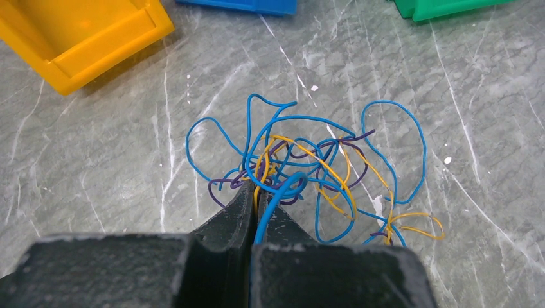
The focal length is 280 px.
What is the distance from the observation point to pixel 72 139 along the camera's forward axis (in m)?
0.257

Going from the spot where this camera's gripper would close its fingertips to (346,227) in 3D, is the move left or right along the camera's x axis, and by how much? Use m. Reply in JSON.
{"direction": "right", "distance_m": 0.070}

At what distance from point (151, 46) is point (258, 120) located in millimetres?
144

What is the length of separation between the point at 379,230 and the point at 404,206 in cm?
3.2

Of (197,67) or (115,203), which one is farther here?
(197,67)

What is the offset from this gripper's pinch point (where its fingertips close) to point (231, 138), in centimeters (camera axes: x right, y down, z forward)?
(-3.2, -3.3, 11.0)

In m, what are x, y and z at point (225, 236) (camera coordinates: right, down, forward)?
(-0.013, 0.023, 0.078)

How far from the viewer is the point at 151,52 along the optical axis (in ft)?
0.952

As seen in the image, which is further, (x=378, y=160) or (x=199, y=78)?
(x=199, y=78)

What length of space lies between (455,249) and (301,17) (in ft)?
0.898

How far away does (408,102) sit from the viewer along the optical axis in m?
0.275

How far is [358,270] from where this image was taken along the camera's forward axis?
0.032 m

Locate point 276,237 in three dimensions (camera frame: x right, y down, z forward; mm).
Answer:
(1, 23, 77)

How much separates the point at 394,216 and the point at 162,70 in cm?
26.4

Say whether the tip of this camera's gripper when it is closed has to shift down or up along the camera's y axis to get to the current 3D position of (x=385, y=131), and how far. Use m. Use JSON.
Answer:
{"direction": "up", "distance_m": 0.041}

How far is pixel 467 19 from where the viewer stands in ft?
1.019

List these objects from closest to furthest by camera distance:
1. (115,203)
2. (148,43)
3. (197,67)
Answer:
(115,203)
(148,43)
(197,67)

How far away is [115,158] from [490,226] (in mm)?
337

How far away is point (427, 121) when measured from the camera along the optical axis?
268mm

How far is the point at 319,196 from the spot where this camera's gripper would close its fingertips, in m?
0.107

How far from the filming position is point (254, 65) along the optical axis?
28.7 cm

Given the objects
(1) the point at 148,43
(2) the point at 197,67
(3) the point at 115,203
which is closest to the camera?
(3) the point at 115,203

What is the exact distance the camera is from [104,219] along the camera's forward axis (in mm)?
234

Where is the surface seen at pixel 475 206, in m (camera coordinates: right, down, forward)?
(0.179, 0.045, 0.242)

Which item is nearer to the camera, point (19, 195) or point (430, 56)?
point (19, 195)

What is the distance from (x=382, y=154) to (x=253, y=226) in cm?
19.6

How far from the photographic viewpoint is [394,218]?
0.779ft
